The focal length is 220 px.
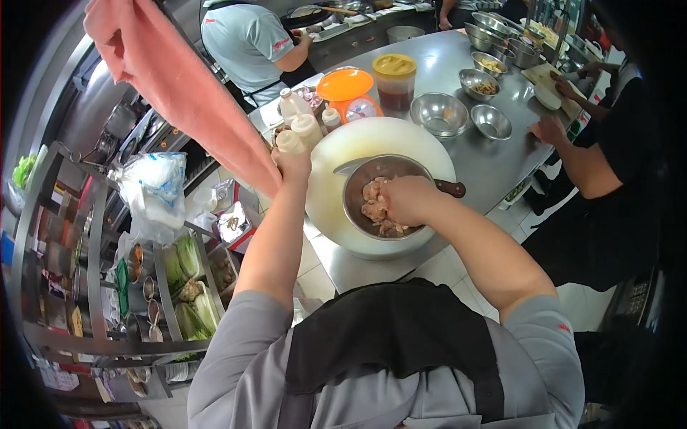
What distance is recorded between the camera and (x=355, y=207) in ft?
1.412

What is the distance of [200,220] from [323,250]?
1.130m

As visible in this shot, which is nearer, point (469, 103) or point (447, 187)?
point (447, 187)

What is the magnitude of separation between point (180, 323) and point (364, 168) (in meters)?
1.011

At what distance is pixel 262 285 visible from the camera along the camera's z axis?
0.988 feet

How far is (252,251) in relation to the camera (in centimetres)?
33.6

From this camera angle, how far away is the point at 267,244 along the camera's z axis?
1.109 feet

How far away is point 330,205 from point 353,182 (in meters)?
0.080

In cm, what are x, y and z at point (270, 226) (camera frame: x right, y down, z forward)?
(-11.0, 1.1, 35.4)

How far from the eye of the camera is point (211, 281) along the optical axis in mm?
941

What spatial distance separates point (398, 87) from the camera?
56.1 cm

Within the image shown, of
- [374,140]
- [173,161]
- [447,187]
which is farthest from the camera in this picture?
[173,161]

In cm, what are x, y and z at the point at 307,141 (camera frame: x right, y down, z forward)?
(-6.9, -19.2, 51.1)

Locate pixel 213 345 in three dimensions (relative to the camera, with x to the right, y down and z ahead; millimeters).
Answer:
(-150, 154, 207)

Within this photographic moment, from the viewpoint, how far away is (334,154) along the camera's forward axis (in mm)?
525

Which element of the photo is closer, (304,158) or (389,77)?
(304,158)

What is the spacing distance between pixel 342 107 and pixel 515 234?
4.430 feet

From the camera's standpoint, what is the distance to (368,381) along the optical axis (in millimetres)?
161

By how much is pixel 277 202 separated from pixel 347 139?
0.837 feet

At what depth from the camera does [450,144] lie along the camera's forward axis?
0.609 m

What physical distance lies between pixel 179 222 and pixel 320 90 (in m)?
0.797

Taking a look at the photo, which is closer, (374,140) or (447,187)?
(447,187)

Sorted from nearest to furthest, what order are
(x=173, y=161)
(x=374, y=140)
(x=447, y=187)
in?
1. (x=447, y=187)
2. (x=374, y=140)
3. (x=173, y=161)
